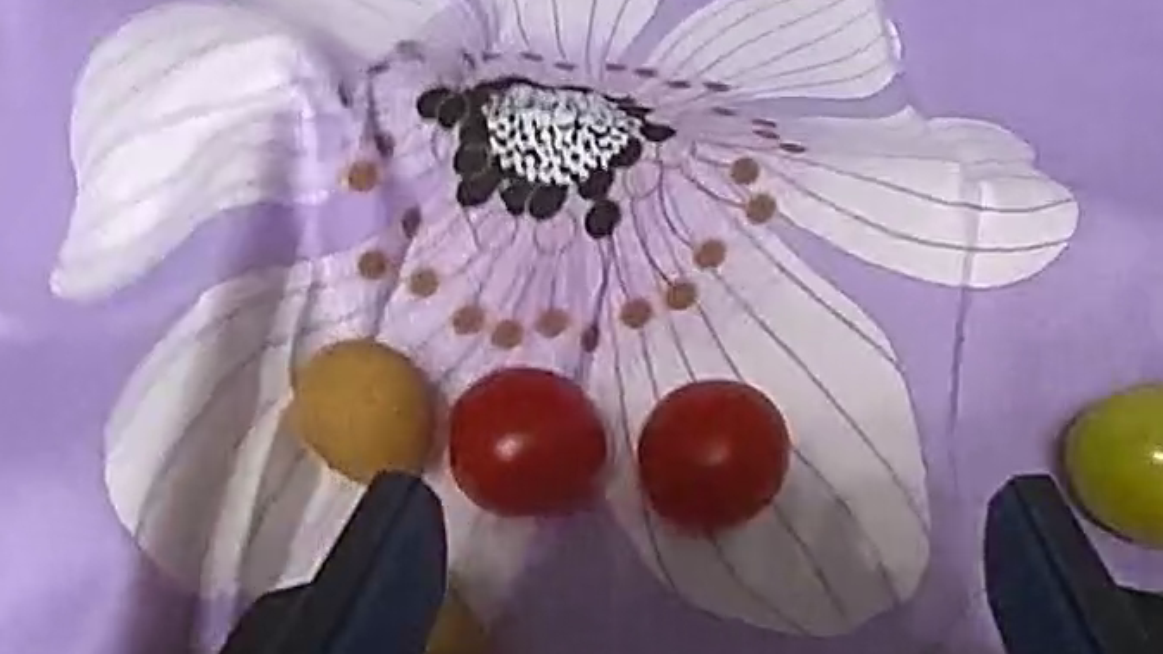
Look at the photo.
Prompt: For the red fruit at pixel (710,449), is its width over 5 centimeters?
Response: no

Prompt: Could you estimate how far the red fruit at pixel (710,449) is from the camera? Report lengths in cm.
Response: 18.5 centimeters

